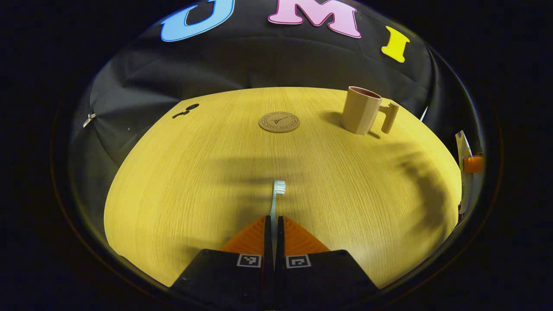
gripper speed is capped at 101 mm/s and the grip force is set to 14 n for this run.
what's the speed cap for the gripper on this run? the gripper speed is capped at 101 mm/s.
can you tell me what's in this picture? a gripper holds a toothbrush over a light wooden table with a mug and a round coaster on it, and colourful letters hang on a dark backdrop behind.
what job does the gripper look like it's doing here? moving a toothbrush, maybe to the cup
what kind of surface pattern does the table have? it has a fine, light wood grain.
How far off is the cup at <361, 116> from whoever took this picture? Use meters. 0.229 m
